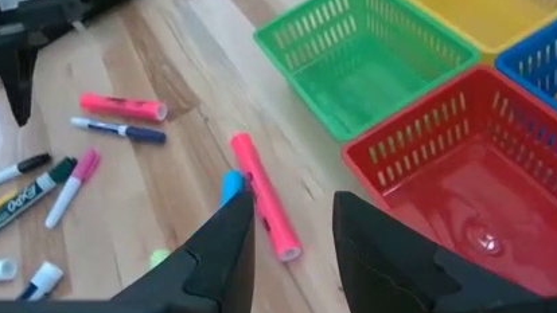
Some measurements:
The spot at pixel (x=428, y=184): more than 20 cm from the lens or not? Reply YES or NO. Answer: YES
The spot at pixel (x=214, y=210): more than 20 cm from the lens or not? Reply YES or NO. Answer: YES
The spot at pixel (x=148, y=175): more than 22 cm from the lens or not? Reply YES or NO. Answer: YES
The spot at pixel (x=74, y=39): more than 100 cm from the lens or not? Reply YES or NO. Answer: NO
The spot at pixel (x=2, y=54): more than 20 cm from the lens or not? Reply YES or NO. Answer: YES
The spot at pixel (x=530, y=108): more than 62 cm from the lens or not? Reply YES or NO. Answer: NO
